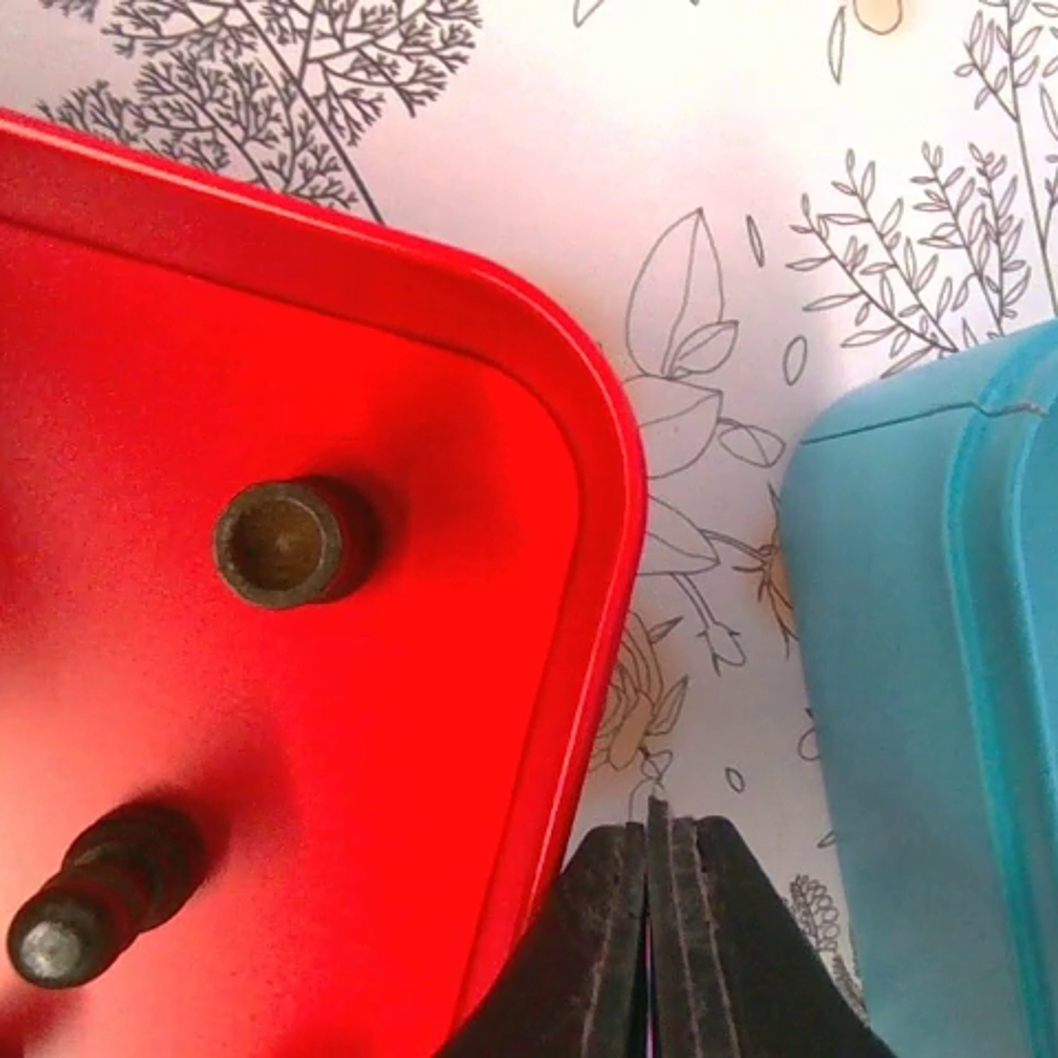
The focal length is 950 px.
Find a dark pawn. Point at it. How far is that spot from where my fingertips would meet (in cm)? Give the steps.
Where the fingertips would meet: pixel (667, 874), depth: about 9.5 cm
Dark pawn: pixel (126, 880), depth: about 10.9 cm
Forward = object depth - fingertip depth = 10.9 - 9.5 = 1.4 cm
Right of the fingertips: about -6.2 cm
Down from the fingertips: about 0.6 cm
Straight-line distance = sqrt(forward^2 + right^2 + down^2) = sqrt(1.4^2 + (-6.2)^2 + 0.6^2) = 6.4 cm
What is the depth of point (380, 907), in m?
0.130
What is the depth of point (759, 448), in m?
0.143
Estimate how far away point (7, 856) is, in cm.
12.1
